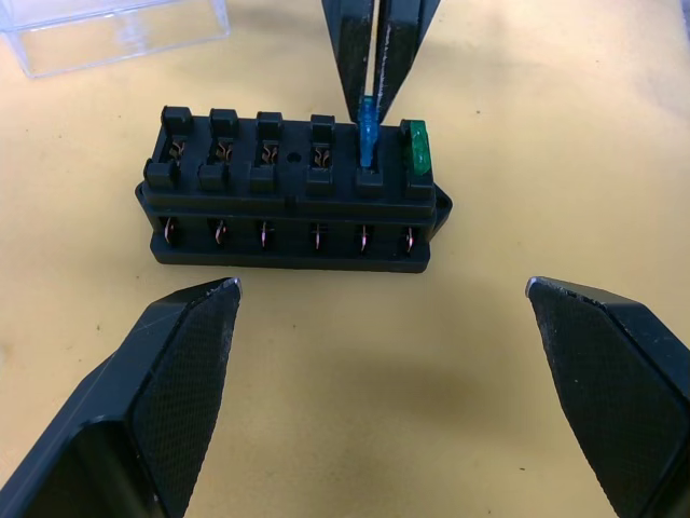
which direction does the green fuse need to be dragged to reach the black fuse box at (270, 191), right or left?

Left

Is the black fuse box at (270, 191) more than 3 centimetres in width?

Yes

